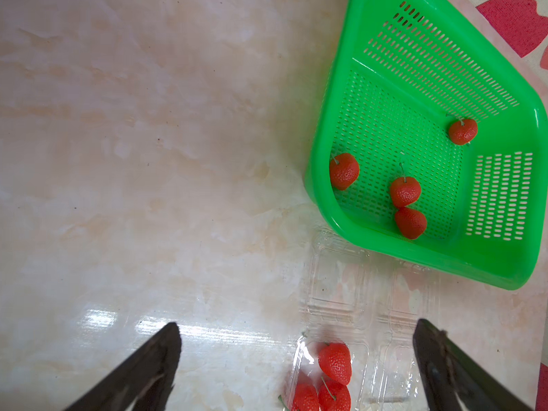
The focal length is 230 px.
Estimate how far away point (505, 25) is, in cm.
48.1
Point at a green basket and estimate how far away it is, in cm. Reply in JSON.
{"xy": [420, 70], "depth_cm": 31.1}
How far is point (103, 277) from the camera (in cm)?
20.6
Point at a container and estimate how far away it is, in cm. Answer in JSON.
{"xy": [367, 293], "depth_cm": 32.4}
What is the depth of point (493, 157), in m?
0.38
